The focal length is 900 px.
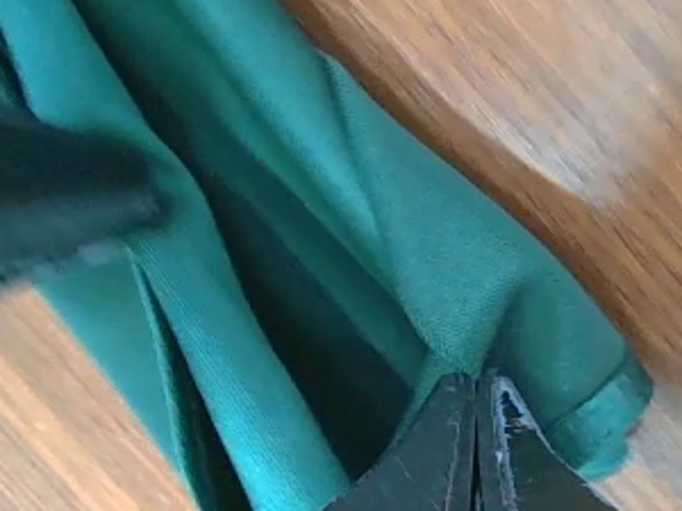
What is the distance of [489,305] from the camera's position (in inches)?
5.58

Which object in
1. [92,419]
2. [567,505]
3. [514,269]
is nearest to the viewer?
[567,505]

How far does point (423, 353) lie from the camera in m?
0.160

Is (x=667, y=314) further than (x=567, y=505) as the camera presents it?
Yes

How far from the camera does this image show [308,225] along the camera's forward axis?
0.164 m

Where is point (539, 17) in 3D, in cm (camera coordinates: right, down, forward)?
(3.1, -3.7, 13.8)

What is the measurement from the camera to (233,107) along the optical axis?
163 millimetres

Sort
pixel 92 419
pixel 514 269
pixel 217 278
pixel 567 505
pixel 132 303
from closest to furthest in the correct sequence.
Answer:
1. pixel 567 505
2. pixel 514 269
3. pixel 217 278
4. pixel 132 303
5. pixel 92 419

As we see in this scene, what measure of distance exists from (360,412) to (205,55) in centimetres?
7.0

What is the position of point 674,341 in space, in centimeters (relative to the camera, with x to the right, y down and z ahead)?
(5.7, 1.5, 14.6)

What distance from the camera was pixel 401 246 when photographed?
14.8 cm

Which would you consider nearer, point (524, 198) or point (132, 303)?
point (524, 198)

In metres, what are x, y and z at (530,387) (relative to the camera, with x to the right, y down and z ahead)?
(0.031, 0.021, 0.142)

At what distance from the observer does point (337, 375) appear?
0.170 meters

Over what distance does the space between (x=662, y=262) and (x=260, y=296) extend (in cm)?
7.4

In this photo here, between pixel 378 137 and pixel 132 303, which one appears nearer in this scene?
pixel 378 137

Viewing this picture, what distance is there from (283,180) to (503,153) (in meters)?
0.040

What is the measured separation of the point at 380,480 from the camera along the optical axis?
97 mm

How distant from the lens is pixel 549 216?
0.150 meters

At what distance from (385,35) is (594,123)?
39mm

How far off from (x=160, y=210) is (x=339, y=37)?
43mm

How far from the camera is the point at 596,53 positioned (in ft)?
0.445

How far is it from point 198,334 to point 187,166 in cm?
3.2
